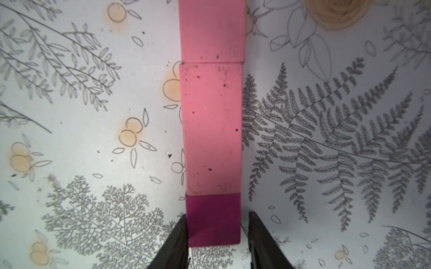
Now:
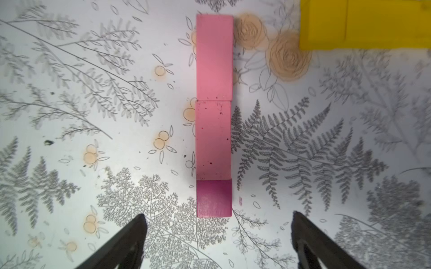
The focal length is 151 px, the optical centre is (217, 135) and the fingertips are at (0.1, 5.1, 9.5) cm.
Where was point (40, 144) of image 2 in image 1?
out of view
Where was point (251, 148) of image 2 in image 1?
[271, 141]
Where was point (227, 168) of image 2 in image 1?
[234, 176]
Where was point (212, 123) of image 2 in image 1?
[209, 103]
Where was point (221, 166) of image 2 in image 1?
[226, 174]
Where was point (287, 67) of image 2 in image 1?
[334, 4]
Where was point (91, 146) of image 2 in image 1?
[19, 145]
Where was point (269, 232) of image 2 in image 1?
[292, 252]
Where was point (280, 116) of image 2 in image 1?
[318, 90]
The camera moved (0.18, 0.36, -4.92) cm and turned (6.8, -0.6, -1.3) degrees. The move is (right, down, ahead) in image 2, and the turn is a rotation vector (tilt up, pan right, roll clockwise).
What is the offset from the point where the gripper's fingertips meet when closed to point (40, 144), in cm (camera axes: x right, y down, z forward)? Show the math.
Same point in image 1: out of view, so can't triangulate
Depth ~ 13.1 cm
Right of the camera = (x - centre x) * depth / focal length = (40 - 217) * 13.1 / 151 = -15.4 cm
Down from the camera = (y - centre y) * depth / focal length = (144 - 135) * 13.1 / 151 = 0.8 cm
From the fingertips = (right, down, depth) - fingertips = (-15.4, 0.8, 13.1) - (0.1, 5.1, 9.5) = (-15.5, -4.3, 3.6) cm
If I closed now, would that point be between the fingertips? no
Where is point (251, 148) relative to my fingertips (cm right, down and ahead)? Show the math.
Same point in image 1: (271, 141)
Lens distortion: small
Corrected for the turn = (271, 141) rotated by (-6.8, 0.6, 1.3) degrees = (273, 160)
Disparity in x = 273 - 251 = 22 px
Pixels from centre = 273 - 217 = 56 px
Depth = (focal length * move right - pixels from centre * move ahead) / disparity = (151 * 0.18 - 56 * (-4.92)) / 22 = (27.18 - (-275.52)) / 22 = 302.7 / 22 = 13.8 cm
Right of the camera = (x - centre x) * depth / focal length = (251 - 217) * 13.8 / 151 = 3.1 cm
Down from the camera = (y - centre y) * depth / focal length = (148 - 135) * 13.8 / 151 = 1.2 cm
From the fingertips = (right, down, depth) - fingertips = (3.1, 1.2, 13.8) - (0.1, 5.1, 9.5) = (3.0, -3.9, 4.3) cm
If I closed now, would that point be between the fingertips? no
